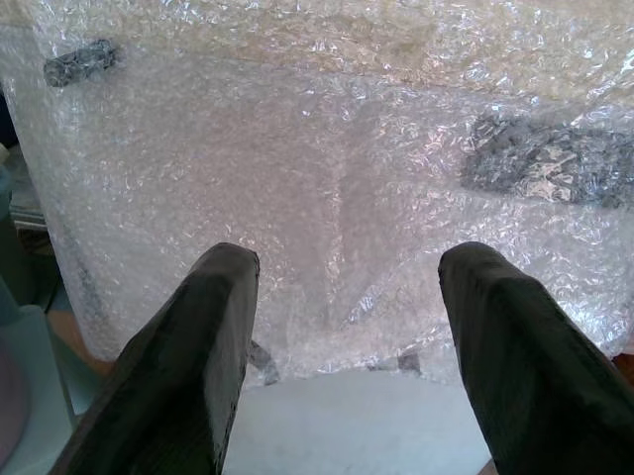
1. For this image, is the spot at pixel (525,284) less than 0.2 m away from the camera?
yes
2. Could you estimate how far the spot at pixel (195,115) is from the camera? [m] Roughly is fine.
0.27 m
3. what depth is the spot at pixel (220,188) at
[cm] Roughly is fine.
29 cm
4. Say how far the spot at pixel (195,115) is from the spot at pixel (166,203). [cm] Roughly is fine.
7 cm
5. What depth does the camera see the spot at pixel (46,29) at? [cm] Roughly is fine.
25 cm
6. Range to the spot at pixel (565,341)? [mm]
61 mm
